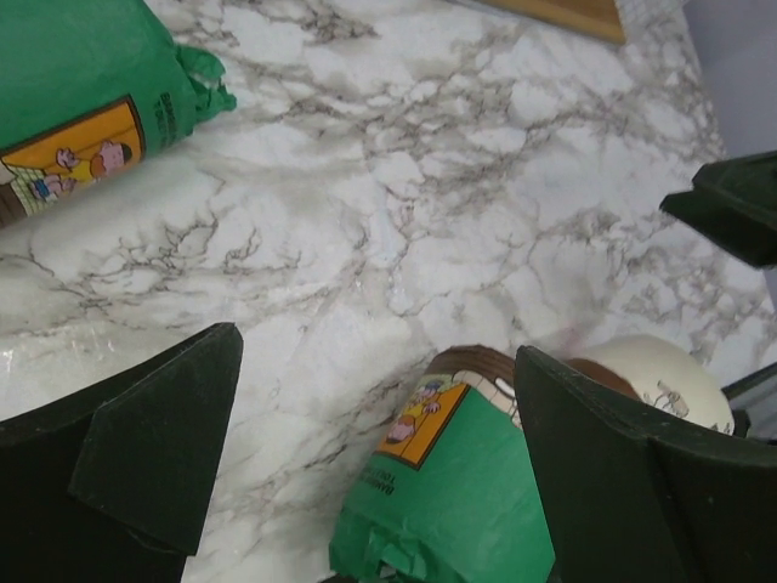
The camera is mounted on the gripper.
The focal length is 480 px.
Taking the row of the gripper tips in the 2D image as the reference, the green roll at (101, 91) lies above it.
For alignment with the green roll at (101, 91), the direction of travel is left.
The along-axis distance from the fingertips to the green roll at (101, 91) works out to 10.8cm.
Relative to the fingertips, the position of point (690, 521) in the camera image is lower.
